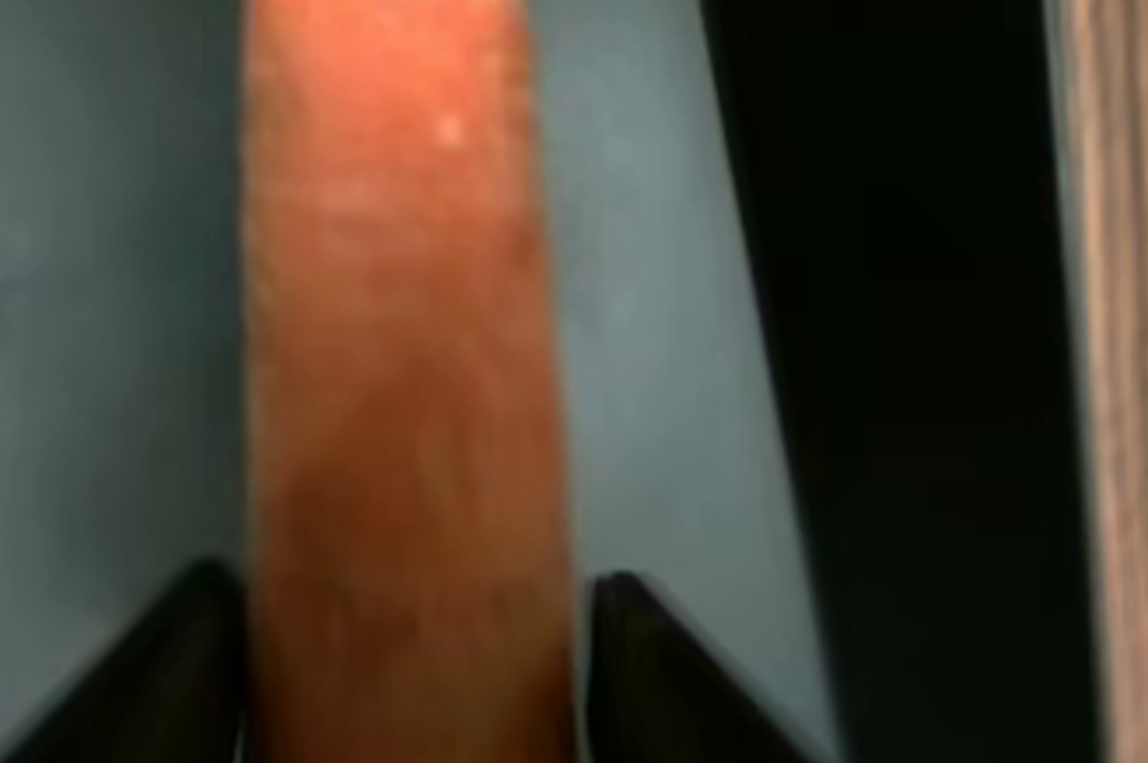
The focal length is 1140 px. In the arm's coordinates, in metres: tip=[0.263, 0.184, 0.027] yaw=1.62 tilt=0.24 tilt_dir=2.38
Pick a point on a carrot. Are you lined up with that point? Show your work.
Carrot: at (411, 551)
Spot straight below the gripper: (407, 618)
Error right in the picture ≈ -0.003 m
Error up in the picture ≈ 0.016 m
Picture right, in the arm's axes = (cos(yaw), sin(yaw)) = (cos(1.62), sin(1.62)) = (-0.049, 0.999)
Picture up, in the arm's axes = (-sin(yaw), cos(yaw)) = (-0.999, -0.049)
Move = error right × picture right + error up × picture up = -0.003 × (-0.049, 0.999) + 0.016 × (-0.999, -0.049) = (-0.016, -0.004) m
Target = tip + move = (0.263, 0.184) + (-0.016, -0.004) = (0.247, 0.180) m
Length of the move = √((-0.016)² + (-0.004)²) = 0.016 m
Lined up (within 0.02 m)? 0.016 < 0.02, so yes
